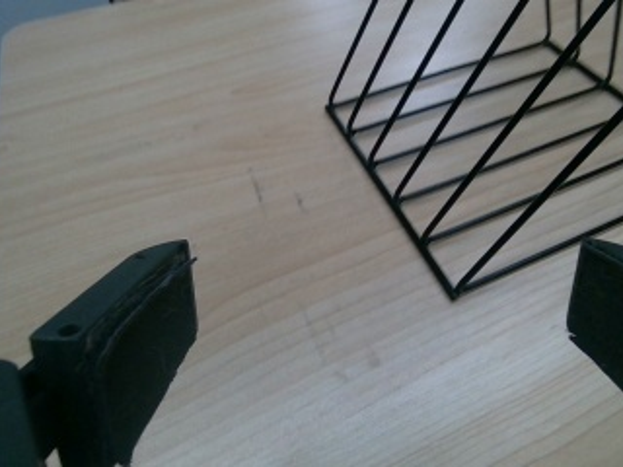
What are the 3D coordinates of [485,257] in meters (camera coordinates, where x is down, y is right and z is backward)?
(0.011, 0.078, -0.184)

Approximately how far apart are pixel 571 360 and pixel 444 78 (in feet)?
0.692

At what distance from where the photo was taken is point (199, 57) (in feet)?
1.121

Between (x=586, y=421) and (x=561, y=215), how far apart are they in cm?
11.0

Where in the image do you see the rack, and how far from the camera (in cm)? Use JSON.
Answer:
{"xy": [544, 146], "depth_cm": 25.7}

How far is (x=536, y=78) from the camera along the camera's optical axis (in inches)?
11.75

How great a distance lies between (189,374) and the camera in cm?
19.6

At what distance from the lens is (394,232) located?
0.231m

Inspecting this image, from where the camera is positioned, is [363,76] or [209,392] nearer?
[209,392]

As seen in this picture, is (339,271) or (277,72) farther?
(277,72)

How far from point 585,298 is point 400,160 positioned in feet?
0.603

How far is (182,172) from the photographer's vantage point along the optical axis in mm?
269

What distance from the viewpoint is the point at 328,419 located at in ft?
0.590

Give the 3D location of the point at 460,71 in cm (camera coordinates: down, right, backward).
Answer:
(-12.1, 11.1, -30.9)

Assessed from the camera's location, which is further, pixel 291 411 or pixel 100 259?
pixel 100 259

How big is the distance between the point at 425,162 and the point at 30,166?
0.254 m

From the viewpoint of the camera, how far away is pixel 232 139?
28.4 centimetres

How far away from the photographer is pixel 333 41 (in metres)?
0.343
